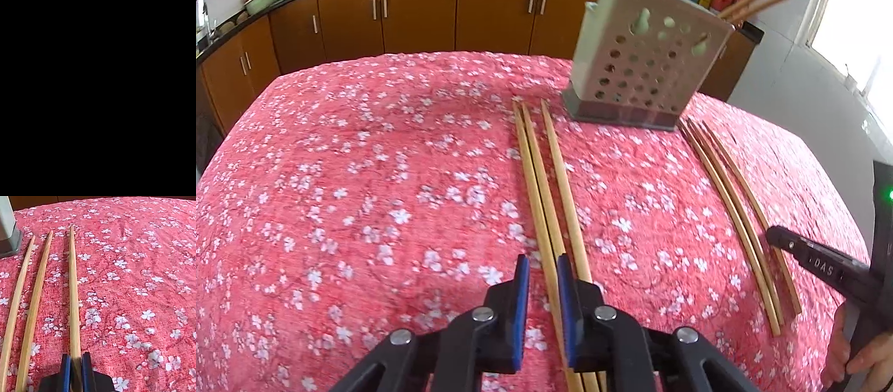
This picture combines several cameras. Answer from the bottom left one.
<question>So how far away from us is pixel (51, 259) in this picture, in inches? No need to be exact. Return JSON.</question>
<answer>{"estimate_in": 8}</answer>
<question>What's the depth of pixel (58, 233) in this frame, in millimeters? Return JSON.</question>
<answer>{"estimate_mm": 247}</answer>
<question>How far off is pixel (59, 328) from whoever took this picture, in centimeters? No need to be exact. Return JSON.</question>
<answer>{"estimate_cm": 15}</answer>
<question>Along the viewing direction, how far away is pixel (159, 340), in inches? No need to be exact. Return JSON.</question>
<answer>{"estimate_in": 5}</answer>
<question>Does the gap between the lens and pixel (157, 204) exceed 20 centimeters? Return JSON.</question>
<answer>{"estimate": true}</answer>
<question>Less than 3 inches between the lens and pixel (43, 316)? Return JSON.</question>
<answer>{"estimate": false}</answer>
